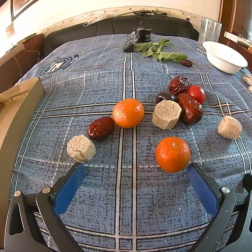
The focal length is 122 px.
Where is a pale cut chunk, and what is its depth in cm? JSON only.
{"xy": [81, 148], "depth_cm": 10.7}
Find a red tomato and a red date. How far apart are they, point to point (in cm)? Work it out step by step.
Red tomato: at (196, 93), depth ~ 15.1 cm
Red date: at (100, 128), depth ~ 12.1 cm
Offset in the image plane ~ 12.9 cm
Depth offset = 15.1 - 12.1 = 3.0 cm
Straight-line distance = sqrt(offset in the image plane**2 + depth offset**2) = sqrt(12.9**2 + 3.0**2) = 13.2 cm
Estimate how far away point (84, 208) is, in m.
0.09
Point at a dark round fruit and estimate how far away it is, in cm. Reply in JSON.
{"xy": [165, 97], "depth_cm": 14.9}
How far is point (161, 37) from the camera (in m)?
0.41
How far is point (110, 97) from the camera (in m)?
0.17
